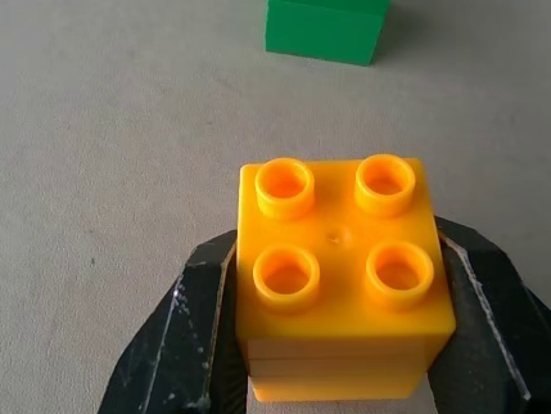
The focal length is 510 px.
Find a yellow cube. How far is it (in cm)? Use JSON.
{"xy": [341, 277], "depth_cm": 7.8}
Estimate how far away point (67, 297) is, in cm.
12.3
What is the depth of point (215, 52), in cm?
16.6
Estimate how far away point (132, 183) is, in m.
0.141
